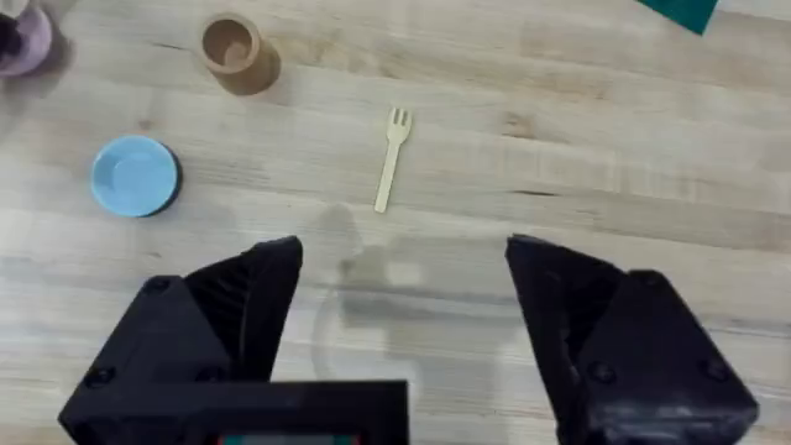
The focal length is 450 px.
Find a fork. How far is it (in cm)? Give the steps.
Position in the image: (399, 124)
Opposite edges: (385, 210), (402, 109)
Size in the image = √((402 − 385)² + (210 − 109)²) = 102 px
True size ≈ 10.8 cm
Depth = focal length × true size / size in the image = 450 × 10.8 / 102 = 47.6 cm
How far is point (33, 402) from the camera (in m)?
0.42
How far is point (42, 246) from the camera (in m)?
0.43
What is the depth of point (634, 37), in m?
0.51
